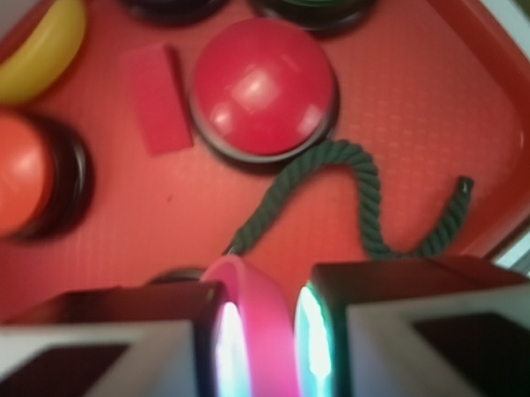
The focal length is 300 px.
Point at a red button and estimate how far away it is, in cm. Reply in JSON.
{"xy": [265, 88], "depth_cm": 15.1}
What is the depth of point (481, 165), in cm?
18.0
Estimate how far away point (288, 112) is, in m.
0.153
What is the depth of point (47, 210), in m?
0.167
